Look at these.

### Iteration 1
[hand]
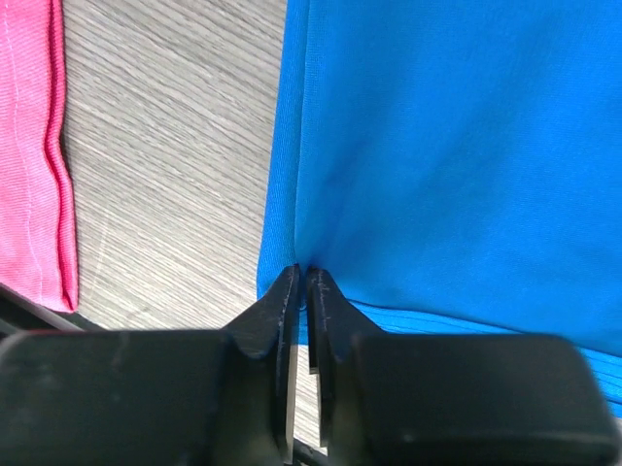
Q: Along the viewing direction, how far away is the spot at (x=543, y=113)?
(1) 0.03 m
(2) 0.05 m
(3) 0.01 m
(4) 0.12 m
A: 4
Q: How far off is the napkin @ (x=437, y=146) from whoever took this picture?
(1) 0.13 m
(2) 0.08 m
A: 1
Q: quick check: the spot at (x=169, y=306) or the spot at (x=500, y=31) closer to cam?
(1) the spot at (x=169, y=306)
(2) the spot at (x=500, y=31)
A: 2
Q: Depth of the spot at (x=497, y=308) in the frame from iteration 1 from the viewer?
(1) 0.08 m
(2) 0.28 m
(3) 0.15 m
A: 3
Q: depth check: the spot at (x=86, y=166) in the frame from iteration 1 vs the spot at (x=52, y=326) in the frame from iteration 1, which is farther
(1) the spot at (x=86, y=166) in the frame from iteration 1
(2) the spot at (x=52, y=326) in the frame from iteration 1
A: 2

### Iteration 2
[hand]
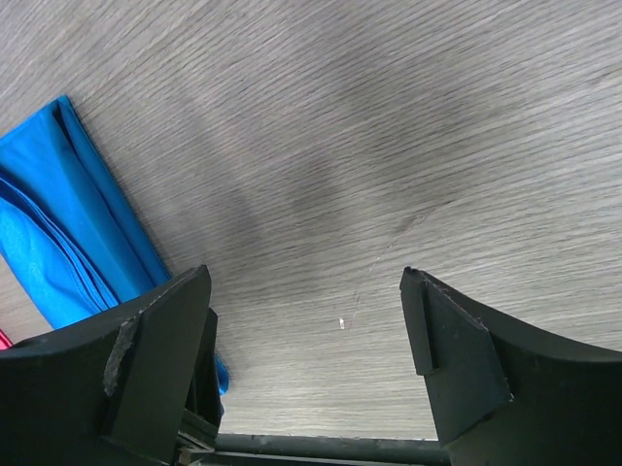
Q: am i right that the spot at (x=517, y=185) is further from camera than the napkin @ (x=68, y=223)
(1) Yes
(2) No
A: 2
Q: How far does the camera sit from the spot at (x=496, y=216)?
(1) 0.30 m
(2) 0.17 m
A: 2
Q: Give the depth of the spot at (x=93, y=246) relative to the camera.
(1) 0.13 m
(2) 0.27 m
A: 2
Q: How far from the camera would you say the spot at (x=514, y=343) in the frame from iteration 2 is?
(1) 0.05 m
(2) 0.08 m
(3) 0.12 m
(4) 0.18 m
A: 2
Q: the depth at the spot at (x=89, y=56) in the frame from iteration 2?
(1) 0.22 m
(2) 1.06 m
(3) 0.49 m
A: 1
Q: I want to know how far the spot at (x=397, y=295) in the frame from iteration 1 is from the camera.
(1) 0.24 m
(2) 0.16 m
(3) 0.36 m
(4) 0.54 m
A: 2
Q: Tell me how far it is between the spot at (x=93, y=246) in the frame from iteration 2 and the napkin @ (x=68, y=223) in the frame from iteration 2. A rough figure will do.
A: 0.03 m
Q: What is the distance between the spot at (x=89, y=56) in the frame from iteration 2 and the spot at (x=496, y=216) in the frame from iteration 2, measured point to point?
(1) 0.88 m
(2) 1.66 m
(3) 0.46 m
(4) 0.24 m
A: 4
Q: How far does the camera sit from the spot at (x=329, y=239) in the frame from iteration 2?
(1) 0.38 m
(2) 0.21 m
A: 2
